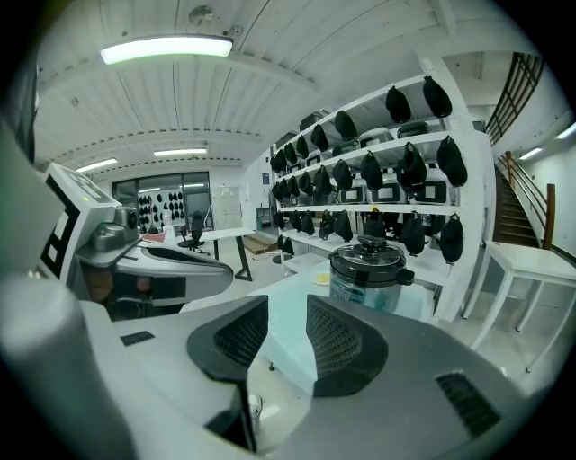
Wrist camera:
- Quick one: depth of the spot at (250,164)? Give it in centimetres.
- About 459.8 cm
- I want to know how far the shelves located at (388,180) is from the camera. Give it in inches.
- About 35.1 in
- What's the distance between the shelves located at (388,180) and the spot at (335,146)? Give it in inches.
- About 25.7 in
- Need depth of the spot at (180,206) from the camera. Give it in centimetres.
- About 392.5 cm
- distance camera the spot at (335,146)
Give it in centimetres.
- About 123.8 cm
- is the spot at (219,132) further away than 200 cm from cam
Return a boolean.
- True
